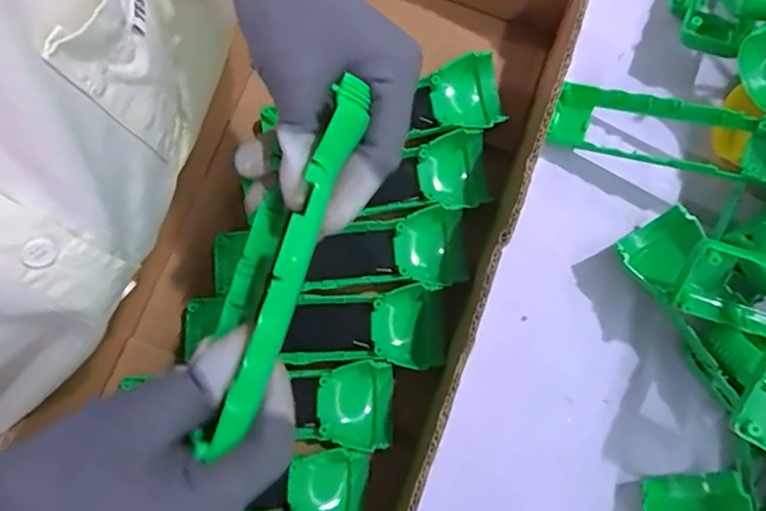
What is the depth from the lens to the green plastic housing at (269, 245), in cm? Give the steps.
Edge pixels: (349, 72), (200, 461)
Physical size across the view ~ 17.4 cm
Size in the image = sqrt((349 - 200)**2 + (461 - 72)**2) = 417 px
Focal length ~ 550 px
Depth = focal length * physical size / size in the image = 550 * 17.4 / 417 = 22.9 cm
